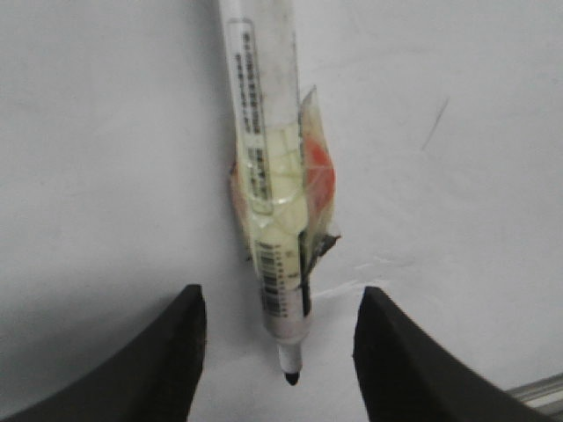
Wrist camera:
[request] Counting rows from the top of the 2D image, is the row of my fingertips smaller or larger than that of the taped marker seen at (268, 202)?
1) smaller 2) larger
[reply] 2
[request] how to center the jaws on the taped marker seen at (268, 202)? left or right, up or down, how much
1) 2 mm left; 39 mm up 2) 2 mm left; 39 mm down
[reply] 1
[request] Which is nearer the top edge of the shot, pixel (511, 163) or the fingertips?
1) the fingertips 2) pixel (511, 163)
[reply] 2
